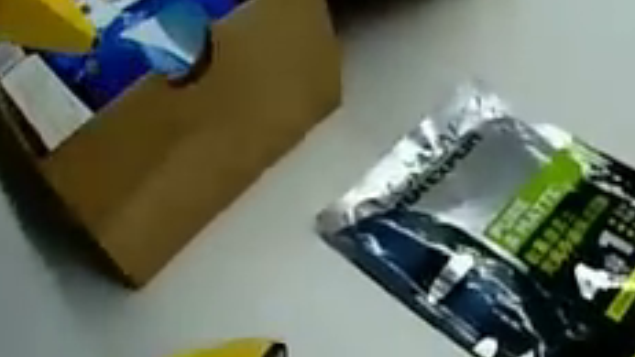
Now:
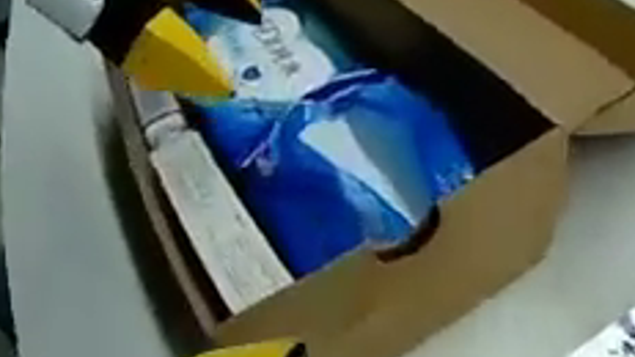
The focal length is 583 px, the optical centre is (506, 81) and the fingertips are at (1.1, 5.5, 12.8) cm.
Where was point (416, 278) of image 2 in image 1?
[209, 111]
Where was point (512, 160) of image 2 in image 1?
out of view
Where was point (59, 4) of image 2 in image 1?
out of view
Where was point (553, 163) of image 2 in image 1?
out of view
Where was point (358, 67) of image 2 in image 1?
out of view
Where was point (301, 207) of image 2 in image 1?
[117, 79]
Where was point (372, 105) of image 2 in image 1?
out of view
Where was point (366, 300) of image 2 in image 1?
[169, 130]
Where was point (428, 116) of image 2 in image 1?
out of view
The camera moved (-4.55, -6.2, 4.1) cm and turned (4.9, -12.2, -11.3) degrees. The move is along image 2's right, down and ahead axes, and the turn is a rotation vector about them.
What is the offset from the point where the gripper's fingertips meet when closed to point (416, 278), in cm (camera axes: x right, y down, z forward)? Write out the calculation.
In image 1: (209, 111)
Lens distortion: too large to triangulate
Estimated depth ≈ 20.6 cm
Right of the camera ≈ -3.4 cm
Down from the camera ≈ 7.3 cm
From the fingertips = (right, down, depth) - fingertips = (-3.4, 7.3, 20.6) - (1.1, 5.5, 12.8) = (-4.5, 1.8, 7.8) cm
Between the fingers? no
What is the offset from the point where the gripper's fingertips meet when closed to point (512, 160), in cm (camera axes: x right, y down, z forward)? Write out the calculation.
In image 1: out of view, so can't triangulate
Estimated depth ≈ 21.0 cm
Right of the camera = (x - centre x) · depth / focal length = (512 - 506) · 21.0 / 583 = 0.2 cm
Down from the camera = (y - centre y) · depth / focal length = (160 - 81) · 21.0 / 583 = 2.8 cm
From the fingertips = (right, down, depth) - fingertips = (0.2, 2.8, 21.0) - (1.1, 5.5, 12.8) = (-0.9, -2.7, 8.2) cm
Between the fingers? no
